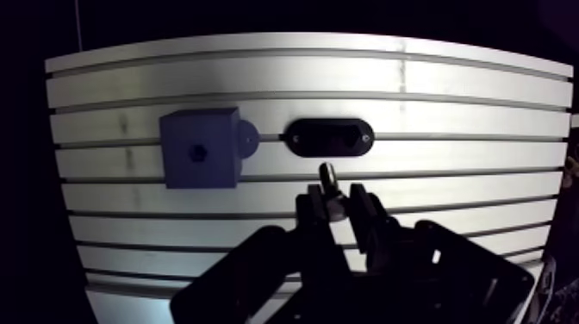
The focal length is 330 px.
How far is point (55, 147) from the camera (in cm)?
39.3
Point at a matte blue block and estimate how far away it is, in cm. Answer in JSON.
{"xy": [200, 148], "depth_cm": 32.7}
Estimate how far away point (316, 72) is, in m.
0.37
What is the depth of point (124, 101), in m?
0.39
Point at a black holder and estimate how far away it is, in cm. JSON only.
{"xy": [330, 138], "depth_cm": 37.7}
